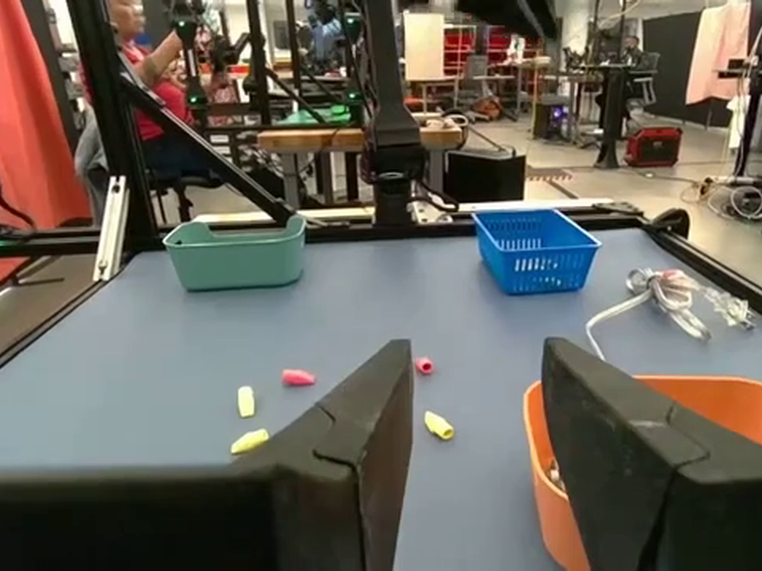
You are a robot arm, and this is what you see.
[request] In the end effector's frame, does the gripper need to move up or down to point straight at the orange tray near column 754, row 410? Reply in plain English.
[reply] In gripper coordinates, pointing straight at the orange tray near column 754, row 410 requires the gripper to move down.
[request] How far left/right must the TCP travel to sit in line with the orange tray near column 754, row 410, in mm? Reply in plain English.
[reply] The lateral shift required before the jaws line up with the orange tray near column 754, row 410 is 180 mm right.
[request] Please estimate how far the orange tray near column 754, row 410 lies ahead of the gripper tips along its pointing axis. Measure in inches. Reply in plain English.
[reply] Along where the gripper points, the separation between its tips and the orange tray near column 754, row 410 is 6.4 in.
